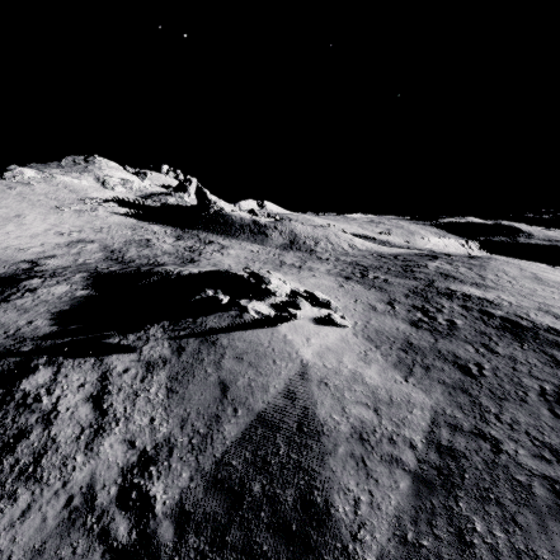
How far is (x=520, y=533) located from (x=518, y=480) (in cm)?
137

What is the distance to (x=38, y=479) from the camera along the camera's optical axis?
8.45 m

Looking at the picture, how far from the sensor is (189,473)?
903 cm

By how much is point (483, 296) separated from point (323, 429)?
15.8m

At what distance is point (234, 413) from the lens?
10.7 metres

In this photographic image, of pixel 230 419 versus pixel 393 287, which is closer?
pixel 230 419

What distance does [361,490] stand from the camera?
8.28m

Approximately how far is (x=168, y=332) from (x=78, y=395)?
400 cm

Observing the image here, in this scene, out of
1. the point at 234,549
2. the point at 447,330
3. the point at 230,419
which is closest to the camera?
the point at 234,549

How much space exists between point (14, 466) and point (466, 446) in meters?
9.72

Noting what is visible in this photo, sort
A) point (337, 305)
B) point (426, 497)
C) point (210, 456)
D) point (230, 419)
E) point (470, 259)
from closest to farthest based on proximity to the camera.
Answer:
point (426, 497)
point (210, 456)
point (230, 419)
point (337, 305)
point (470, 259)

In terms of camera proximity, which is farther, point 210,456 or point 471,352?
point 471,352

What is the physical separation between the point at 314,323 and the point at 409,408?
5.75 meters

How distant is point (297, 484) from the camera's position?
8497mm

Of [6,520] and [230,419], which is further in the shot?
[230,419]

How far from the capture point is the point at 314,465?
29.3 feet

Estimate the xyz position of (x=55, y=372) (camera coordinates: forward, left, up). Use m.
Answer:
(11.33, 6.02, -2.48)

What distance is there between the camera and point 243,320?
15.3 m

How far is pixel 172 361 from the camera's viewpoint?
12.8 m

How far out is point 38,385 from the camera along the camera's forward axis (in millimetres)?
10772

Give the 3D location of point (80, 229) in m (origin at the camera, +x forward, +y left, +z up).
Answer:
(38.72, 18.56, 4.78)

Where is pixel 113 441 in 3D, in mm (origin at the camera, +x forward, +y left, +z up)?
(9558, 3747, -3648)

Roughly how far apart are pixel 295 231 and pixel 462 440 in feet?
126
